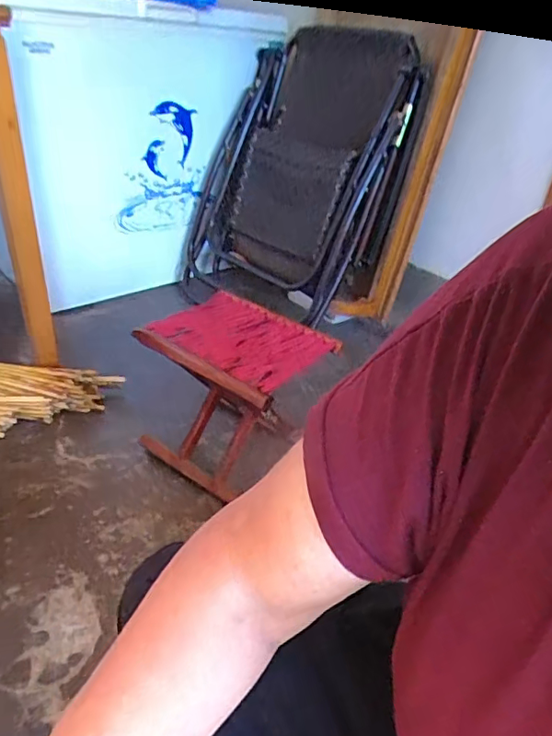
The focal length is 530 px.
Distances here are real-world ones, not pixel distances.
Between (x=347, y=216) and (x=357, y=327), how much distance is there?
34.5 centimetres

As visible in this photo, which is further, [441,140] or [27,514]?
[441,140]

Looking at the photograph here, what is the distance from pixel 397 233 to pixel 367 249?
107 millimetres

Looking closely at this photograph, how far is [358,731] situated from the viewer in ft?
1.346

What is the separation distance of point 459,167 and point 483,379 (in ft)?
4.632

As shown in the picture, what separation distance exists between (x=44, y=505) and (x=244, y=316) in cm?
53.6

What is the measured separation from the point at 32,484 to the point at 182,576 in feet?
2.761

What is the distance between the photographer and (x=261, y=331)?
1034 mm

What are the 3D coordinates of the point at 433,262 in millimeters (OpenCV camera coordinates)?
(465, -311, 1551)

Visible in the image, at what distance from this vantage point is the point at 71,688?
2.462ft

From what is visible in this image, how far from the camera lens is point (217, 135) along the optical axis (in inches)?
69.22

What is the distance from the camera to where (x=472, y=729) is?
0.239 metres

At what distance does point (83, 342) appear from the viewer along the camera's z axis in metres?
1.752

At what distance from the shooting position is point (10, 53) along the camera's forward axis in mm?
868

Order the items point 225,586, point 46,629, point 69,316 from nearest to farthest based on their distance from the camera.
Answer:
point 225,586 < point 46,629 < point 69,316

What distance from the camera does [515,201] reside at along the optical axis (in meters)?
1.515

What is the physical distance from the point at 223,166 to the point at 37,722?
1660 millimetres

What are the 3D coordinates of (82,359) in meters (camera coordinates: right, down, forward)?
(-0.662, -0.030, 1.799)

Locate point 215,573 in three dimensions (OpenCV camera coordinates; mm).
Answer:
(-37, 126, 322)

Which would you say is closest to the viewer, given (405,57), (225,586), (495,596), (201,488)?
(495,596)

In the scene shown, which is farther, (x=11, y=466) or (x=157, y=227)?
(x=157, y=227)

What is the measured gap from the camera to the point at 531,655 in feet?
0.702

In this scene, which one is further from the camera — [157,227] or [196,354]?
[157,227]
